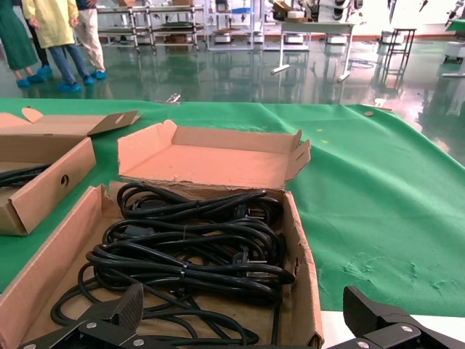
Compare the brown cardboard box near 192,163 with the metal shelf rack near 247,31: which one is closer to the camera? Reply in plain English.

Of the two, the brown cardboard box near 192,163 and the metal shelf rack near 247,31, the one nearest the camera is the brown cardboard box.

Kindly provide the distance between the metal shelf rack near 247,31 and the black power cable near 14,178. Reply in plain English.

The straight-line distance between the metal shelf rack near 247,31 and the black power cable near 14,178 is 191.4 in.

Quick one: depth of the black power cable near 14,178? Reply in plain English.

The black power cable near 14,178 sits 16.4 in from the camera.

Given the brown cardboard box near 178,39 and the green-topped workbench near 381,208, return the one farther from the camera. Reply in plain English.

Of the brown cardboard box near 178,39 and the green-topped workbench near 381,208, the one sitting further away is the brown cardboard box.

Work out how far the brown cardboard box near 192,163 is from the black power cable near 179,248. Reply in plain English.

In the real scene, the brown cardboard box near 192,163 and the black power cable near 179,248 are separated by 6.9 in, point to point.

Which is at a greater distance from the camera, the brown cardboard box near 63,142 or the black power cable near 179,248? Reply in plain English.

Out of the brown cardboard box near 63,142 and the black power cable near 179,248, the one further from the camera is the brown cardboard box.

